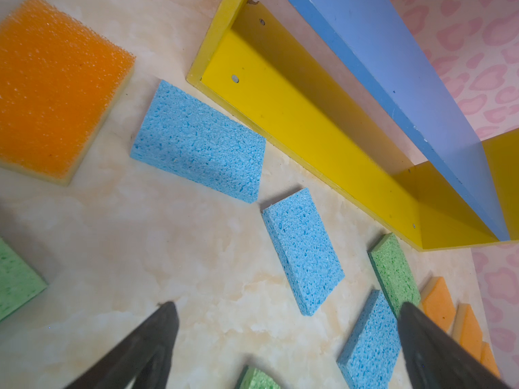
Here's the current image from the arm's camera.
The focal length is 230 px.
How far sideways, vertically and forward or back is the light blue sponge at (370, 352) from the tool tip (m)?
right 0.109; down 0.217; forward 0.105

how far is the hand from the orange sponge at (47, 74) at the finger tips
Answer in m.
0.216

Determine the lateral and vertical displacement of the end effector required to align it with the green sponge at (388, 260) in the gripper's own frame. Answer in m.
right 0.165; down 0.172

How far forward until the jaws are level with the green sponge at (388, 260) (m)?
0.207

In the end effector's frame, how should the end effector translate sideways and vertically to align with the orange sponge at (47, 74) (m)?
left 0.164; up 0.081

